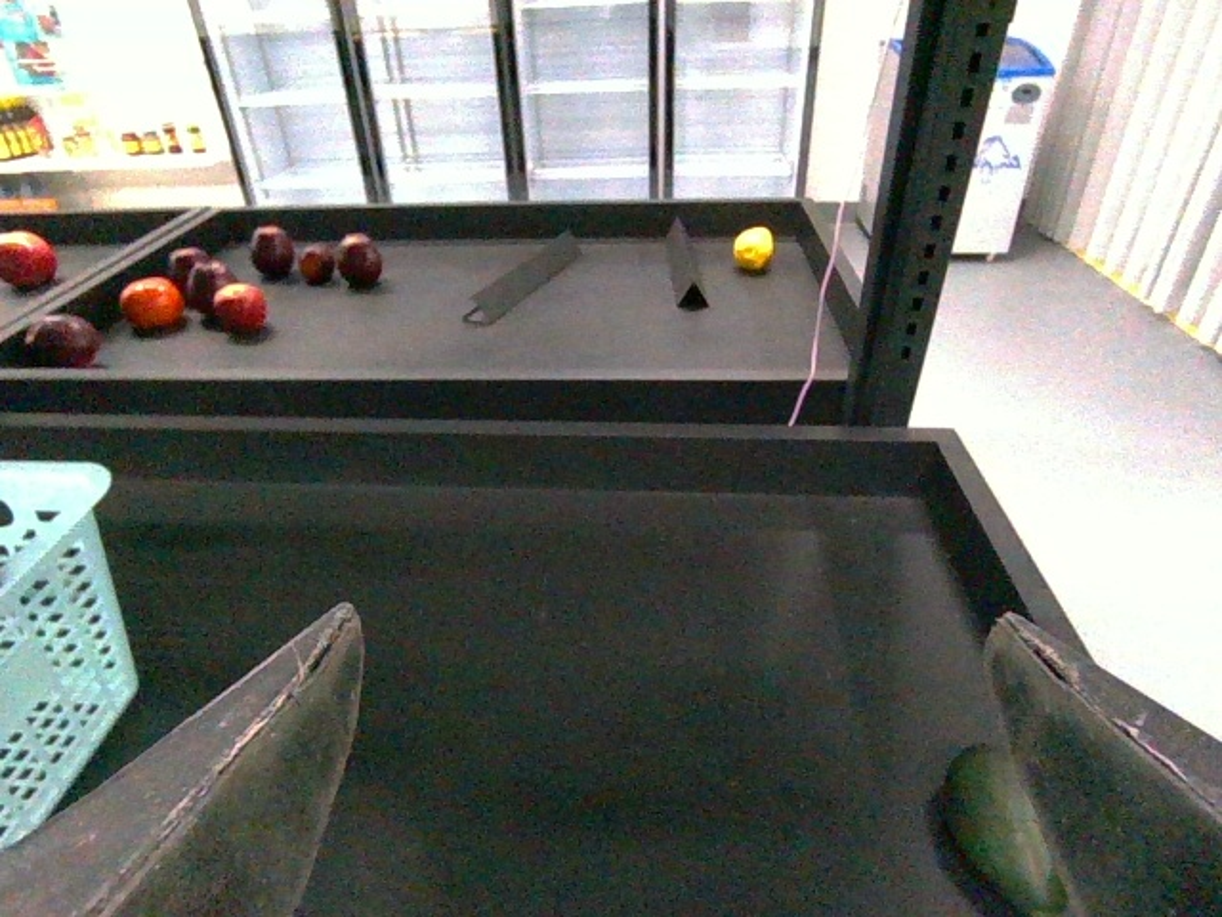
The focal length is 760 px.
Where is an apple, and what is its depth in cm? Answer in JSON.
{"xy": [27, 256], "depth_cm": 132.6}
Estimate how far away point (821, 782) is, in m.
0.519
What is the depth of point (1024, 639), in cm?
9.2
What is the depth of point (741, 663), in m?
0.607
